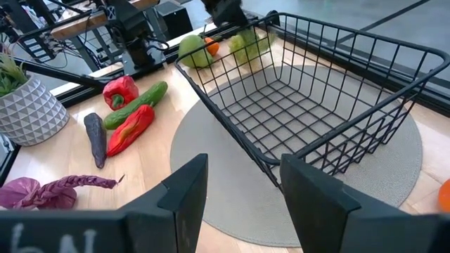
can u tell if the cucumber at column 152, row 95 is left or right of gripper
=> Left
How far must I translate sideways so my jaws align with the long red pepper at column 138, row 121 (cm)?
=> 18.5cm to the left
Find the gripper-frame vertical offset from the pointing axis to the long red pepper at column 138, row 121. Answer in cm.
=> 8.9cm down
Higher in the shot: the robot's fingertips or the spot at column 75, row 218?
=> The robot's fingertips
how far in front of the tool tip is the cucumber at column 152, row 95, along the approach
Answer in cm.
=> Around 39.5cm
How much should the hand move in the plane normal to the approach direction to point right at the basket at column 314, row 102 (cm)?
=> 13.9cm to the right and 4.0cm down
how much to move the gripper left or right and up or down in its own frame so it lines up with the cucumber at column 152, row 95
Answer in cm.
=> 17.7cm to the left and 5.4cm down
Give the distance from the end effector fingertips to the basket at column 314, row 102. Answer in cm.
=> Around 31.7cm
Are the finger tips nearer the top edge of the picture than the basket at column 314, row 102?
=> No
